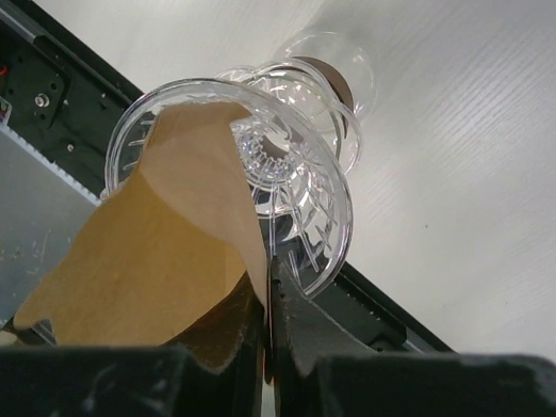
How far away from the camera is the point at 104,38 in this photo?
0.38 meters

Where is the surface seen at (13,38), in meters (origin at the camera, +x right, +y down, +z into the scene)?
(-0.256, -0.163, 0.399)

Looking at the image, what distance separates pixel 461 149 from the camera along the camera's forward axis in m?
0.34

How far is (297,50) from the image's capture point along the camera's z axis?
0.33m

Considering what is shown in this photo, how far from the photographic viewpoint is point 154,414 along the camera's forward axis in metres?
0.03

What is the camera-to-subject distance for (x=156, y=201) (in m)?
0.13

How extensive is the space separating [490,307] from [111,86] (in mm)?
424

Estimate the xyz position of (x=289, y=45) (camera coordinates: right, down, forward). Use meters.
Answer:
(0.009, -0.131, 0.335)

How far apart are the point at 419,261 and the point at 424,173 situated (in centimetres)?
9.2

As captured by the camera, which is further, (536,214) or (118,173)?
(536,214)

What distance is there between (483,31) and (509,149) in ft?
0.30

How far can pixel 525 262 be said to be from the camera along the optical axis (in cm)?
36.5

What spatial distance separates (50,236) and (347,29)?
436 millimetres

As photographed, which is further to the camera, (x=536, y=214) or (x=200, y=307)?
(x=536, y=214)

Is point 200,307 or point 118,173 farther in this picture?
point 118,173

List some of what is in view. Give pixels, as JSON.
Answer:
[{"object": "dripper", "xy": [306, 217]}, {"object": "coffee filter", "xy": [152, 258]}]

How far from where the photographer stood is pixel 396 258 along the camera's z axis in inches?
15.82

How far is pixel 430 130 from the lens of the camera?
1.098 feet
